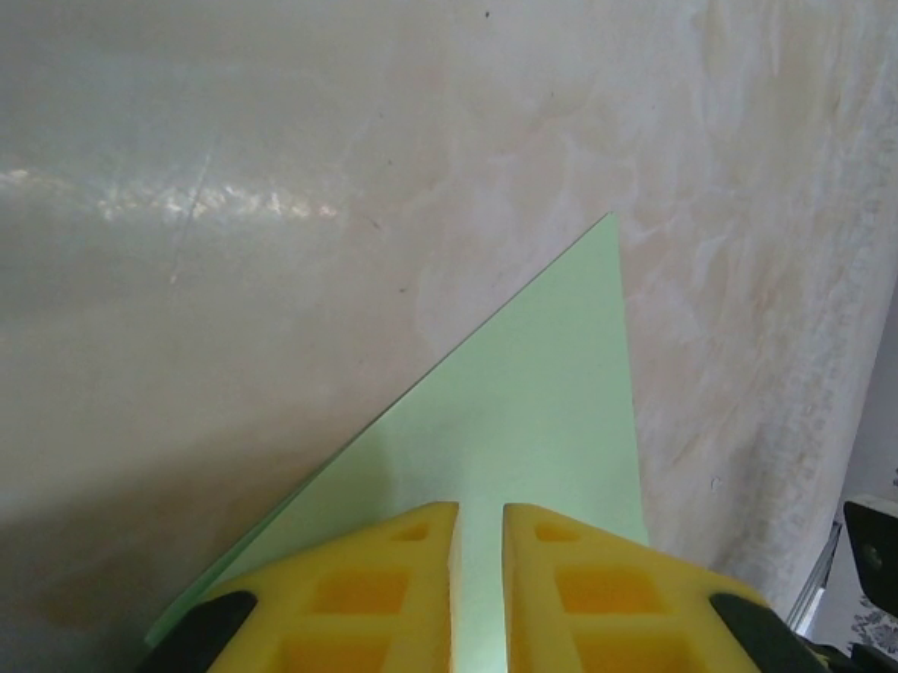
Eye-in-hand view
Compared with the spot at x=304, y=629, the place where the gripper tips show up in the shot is higher.
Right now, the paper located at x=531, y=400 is 1.0 inches from the gripper tips.
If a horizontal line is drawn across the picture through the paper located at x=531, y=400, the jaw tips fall below it.
